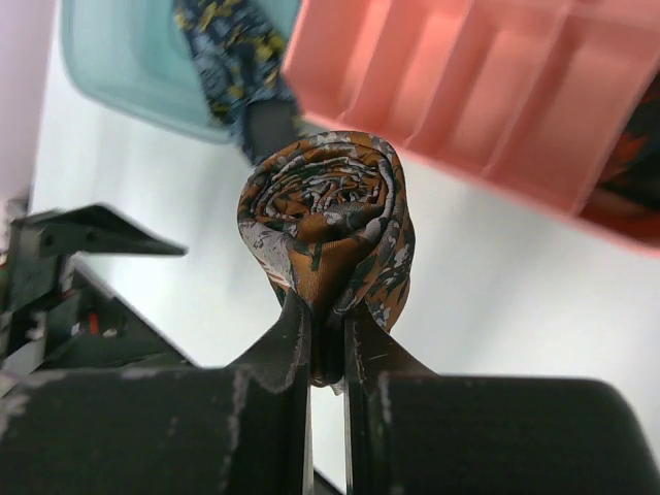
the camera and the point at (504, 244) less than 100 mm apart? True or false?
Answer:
False.
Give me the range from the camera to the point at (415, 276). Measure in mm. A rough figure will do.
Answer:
381 mm.
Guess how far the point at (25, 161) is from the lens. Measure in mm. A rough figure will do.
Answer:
Its depth is about 741 mm.
